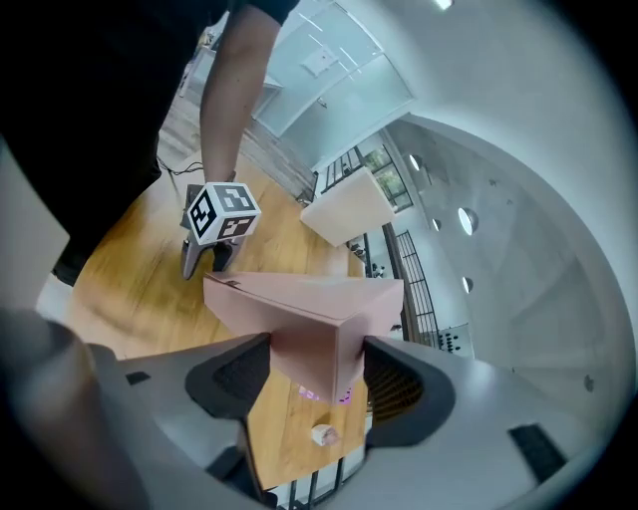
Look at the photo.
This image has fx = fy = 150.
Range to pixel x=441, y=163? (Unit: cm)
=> Approximately 366.9 centimetres
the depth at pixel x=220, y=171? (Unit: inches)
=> Approximately 8.4 inches
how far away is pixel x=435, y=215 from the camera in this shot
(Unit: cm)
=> Approximately 508.3 centimetres
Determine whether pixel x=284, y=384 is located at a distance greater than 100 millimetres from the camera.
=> Yes
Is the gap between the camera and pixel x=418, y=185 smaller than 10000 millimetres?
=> Yes
